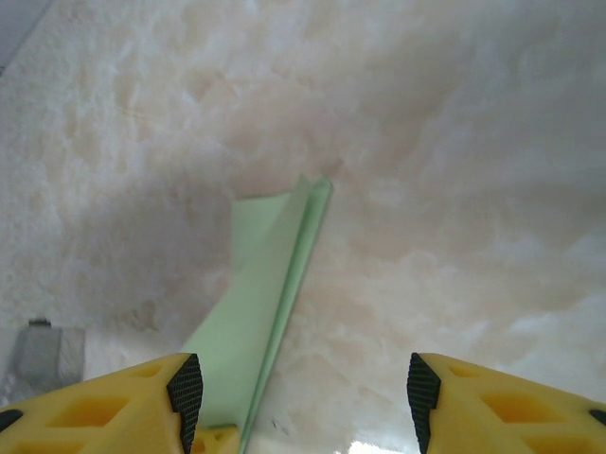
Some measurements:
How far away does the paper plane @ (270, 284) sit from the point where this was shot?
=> 21.0 cm
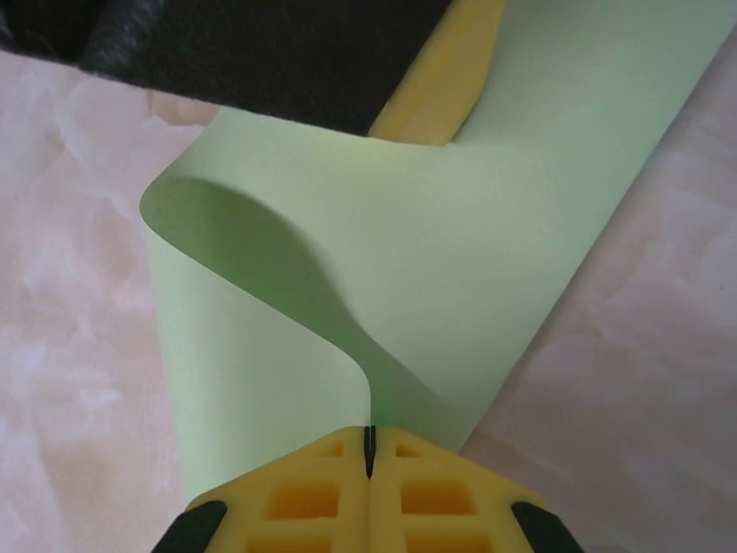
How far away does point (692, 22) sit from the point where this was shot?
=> 8.9 cm
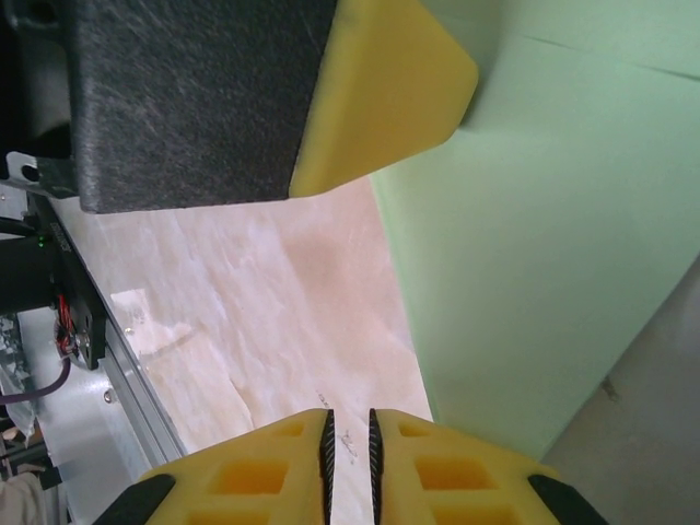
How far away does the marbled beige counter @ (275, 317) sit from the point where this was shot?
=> 15.3 cm
